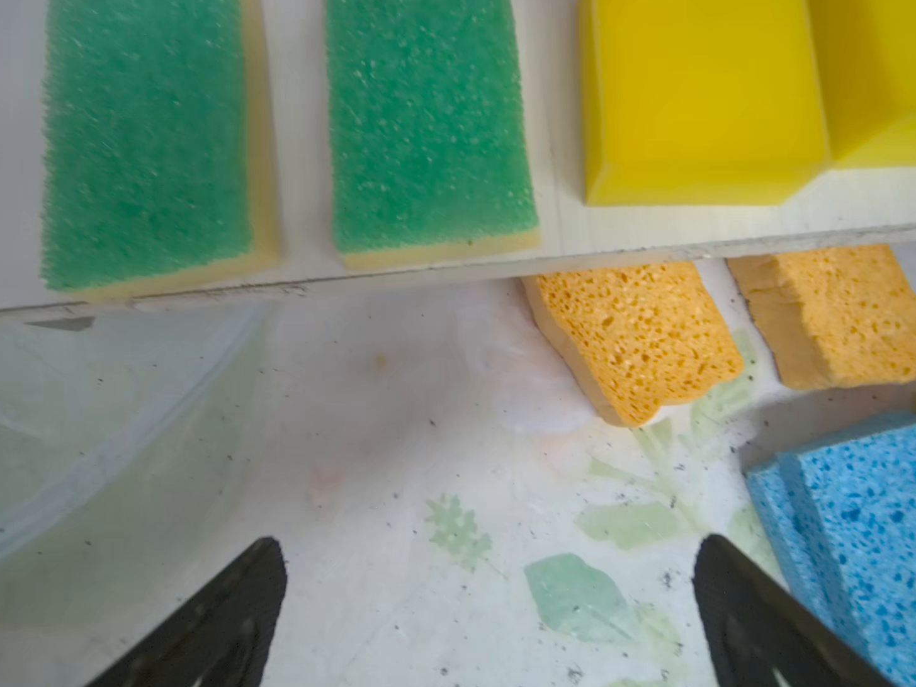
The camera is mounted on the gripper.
Prompt: Should a gripper that must stay clear of the blue sponge seen at [911, 551] avoid moving left from the green-topped sponge seen at [160, 169], as seen by the camera?
1) yes
2) no
Response: 2

Prompt: In an image editor, if I drag the blue sponge seen at [911, 551] horizontally until it overlaps the gripper, which direction, right or left, do I drag?
1) right
2) left
Response: 2

Prompt: If the image were mirrored left-to-right, which side would the green-topped sponge seen at [160, 169] be on relative to the yellow sponge seen at [840, 315], right or left?
1) right
2) left
Response: 1

Prompt: Which of the blue sponge seen at [911, 551] or the yellow sponge seen at [840, 315] has the larger y coordinate if y increases upward in the image?
1) the yellow sponge
2) the blue sponge
Response: 1

